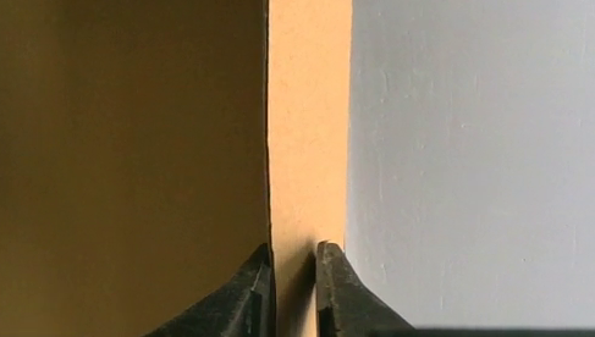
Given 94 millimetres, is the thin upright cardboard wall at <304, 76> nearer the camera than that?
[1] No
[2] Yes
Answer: 1
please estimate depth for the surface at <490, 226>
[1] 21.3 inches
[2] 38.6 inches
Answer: 1
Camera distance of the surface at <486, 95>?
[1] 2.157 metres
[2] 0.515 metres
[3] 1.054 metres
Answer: 2
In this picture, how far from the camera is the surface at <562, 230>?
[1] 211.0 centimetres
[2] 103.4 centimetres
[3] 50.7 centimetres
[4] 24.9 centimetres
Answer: 3
